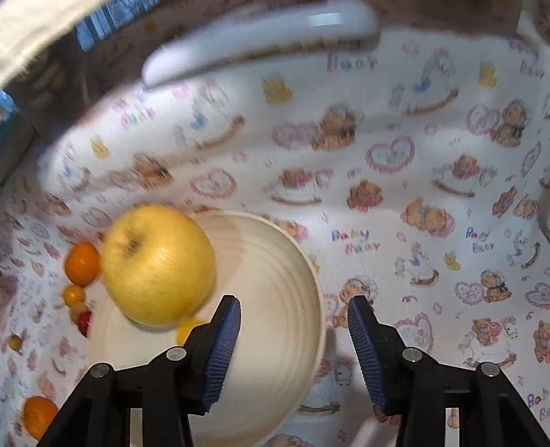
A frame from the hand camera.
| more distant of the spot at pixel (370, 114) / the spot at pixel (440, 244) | The spot at pixel (440, 244). |
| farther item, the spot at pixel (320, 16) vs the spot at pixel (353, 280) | The spot at pixel (353, 280). |
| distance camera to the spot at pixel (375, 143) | 16.9 cm. |
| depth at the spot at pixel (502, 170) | 15.4 cm. |
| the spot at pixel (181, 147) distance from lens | 16.7 cm. |
